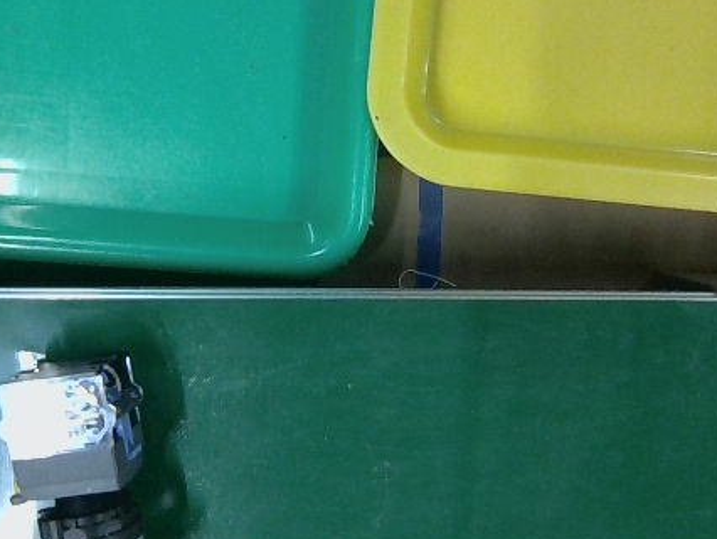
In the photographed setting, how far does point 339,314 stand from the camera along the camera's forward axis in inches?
10.37

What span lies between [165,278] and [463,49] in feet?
0.503

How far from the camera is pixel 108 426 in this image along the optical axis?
247 millimetres

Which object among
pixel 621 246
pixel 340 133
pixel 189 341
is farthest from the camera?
pixel 621 246

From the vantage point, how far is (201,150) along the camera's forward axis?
32.6cm

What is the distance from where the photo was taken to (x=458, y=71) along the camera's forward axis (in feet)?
1.059

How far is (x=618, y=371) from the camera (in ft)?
0.874

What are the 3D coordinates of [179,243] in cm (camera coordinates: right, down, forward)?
(-7.1, -1.0, 31.0)

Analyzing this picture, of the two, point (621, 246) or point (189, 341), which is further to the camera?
point (621, 246)

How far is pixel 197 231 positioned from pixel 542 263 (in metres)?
0.145

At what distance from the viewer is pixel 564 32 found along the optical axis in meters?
0.321

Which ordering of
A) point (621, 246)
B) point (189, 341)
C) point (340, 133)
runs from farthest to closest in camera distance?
1. point (621, 246)
2. point (340, 133)
3. point (189, 341)

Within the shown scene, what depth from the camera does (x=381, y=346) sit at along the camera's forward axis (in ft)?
0.868

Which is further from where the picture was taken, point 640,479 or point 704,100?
point 704,100

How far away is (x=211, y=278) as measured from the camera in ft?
1.044

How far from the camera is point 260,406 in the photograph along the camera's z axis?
266mm

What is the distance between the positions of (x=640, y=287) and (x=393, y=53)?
0.146 meters

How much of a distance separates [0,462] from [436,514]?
15.0 centimetres

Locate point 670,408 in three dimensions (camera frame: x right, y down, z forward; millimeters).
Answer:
(109, 48, 268)

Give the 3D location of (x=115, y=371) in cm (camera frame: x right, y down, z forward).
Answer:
(-7.9, 3.3, 25.6)

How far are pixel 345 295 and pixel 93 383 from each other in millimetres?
85

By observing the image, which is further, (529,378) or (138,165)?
(138,165)

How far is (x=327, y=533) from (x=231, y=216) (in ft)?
0.442
